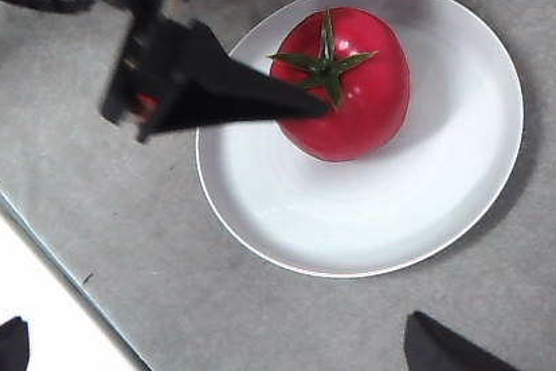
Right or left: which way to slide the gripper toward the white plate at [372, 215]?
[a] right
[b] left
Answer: a
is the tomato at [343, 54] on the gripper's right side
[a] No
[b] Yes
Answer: b
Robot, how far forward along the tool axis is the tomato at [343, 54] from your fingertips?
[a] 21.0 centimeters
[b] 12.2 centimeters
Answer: a
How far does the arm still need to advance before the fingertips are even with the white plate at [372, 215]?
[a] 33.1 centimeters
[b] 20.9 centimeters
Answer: b
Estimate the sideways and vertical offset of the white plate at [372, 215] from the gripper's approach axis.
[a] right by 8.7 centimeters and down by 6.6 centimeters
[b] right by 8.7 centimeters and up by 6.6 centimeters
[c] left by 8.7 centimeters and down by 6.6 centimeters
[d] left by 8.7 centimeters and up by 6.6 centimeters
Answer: a
